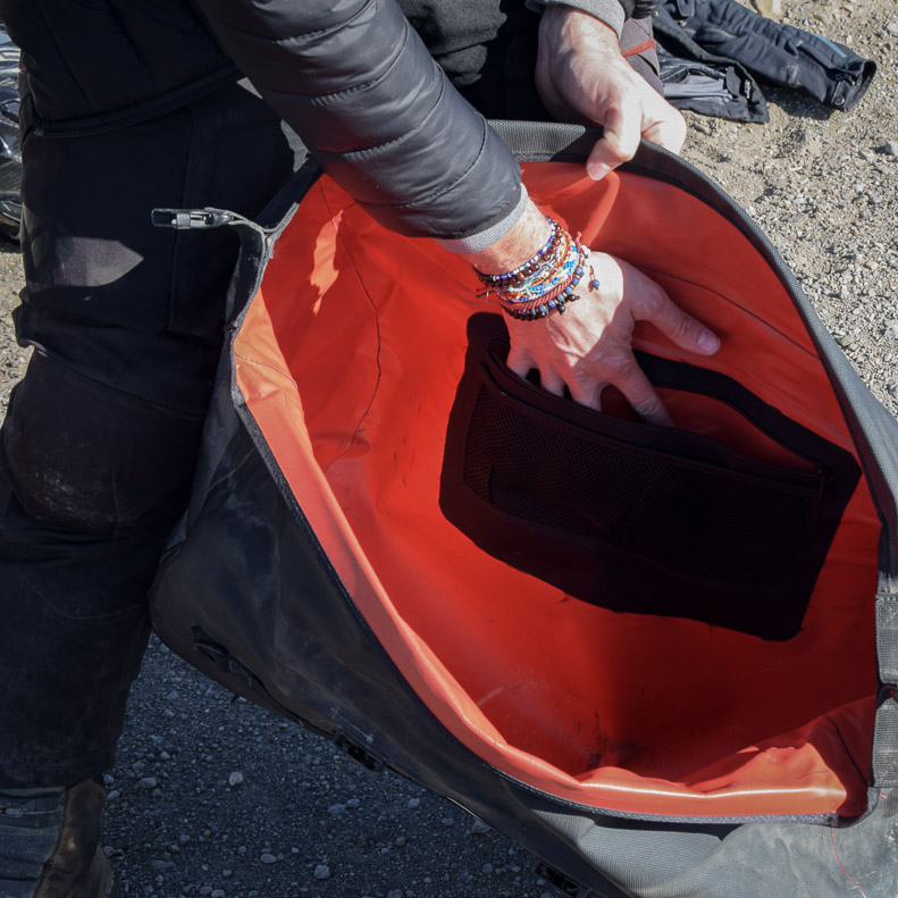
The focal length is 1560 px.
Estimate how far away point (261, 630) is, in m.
1.050
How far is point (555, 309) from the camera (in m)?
1.115
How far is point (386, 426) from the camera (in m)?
1.303
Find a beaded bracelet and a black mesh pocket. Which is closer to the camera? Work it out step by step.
Beaded bracelet: pixel (543, 278), depth ≈ 108.7 cm
Black mesh pocket: pixel (639, 497), depth ≈ 124.6 cm
Compare the depths: 108.7 < 124.6
Closer to the camera: beaded bracelet
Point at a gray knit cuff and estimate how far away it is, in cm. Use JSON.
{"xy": [488, 234], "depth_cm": 104.6}
